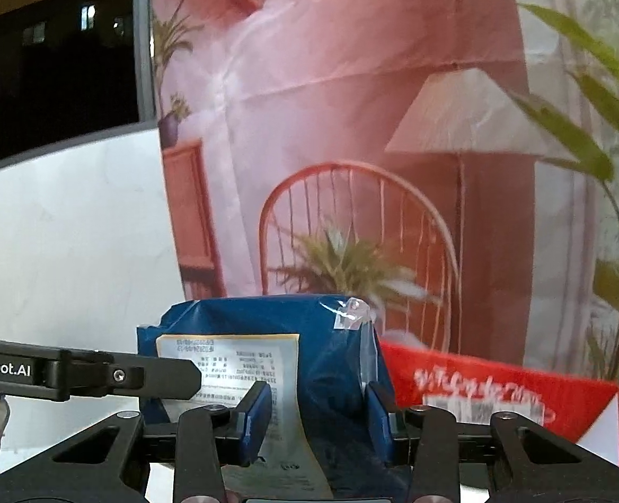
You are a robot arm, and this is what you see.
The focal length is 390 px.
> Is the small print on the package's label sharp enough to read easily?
No, the small print is too blurry to read easily.
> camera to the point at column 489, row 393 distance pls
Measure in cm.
It's about 34.9cm away.
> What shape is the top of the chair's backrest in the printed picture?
It is a rounded arch.
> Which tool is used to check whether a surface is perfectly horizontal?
A spirit level
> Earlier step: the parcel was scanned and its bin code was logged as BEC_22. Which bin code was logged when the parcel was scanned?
BEC_22
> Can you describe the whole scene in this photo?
A black gripper is at the bottom of the view, with a shiny blue package bearing a printed label at its jaws. Behind it is a large printed picture of a pinkish room with a chair, a lamp and plants. A white surface and a dark area are on the left.
